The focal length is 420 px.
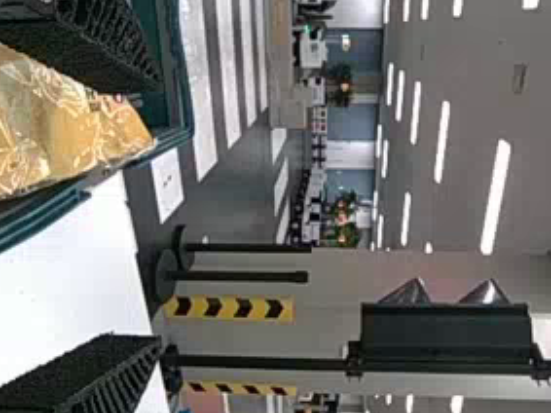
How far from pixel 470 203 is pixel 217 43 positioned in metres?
3.391

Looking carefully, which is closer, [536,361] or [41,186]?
[41,186]

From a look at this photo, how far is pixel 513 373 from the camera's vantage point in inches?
63.62

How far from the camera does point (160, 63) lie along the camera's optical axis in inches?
15.46

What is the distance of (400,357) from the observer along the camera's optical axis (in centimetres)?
173.6

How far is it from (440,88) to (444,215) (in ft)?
6.660

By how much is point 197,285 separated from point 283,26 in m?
5.284

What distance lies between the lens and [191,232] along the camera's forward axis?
3.154 metres

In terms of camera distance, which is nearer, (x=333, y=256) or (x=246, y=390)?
(x=246, y=390)

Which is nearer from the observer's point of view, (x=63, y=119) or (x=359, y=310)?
(x=63, y=119)

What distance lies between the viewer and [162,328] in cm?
263.0

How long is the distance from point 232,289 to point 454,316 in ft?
4.845

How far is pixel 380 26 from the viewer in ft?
43.451

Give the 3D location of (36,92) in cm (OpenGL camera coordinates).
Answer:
(-10.8, 5.2, -20.4)

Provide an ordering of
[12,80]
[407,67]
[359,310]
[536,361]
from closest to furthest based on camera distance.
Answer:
1. [12,80]
2. [536,361]
3. [359,310]
4. [407,67]

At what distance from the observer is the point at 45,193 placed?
0.725 ft

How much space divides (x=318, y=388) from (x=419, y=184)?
586.3cm

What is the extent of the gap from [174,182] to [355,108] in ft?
40.579

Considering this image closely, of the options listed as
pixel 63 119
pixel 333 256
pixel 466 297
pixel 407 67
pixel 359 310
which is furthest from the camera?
pixel 407 67

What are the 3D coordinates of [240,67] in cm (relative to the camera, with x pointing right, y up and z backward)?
(-35.7, 147.5, -455.5)

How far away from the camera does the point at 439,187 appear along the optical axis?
641.7cm

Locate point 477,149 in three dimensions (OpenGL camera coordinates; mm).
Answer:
(2338, 666, -4661)

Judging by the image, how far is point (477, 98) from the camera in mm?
4714
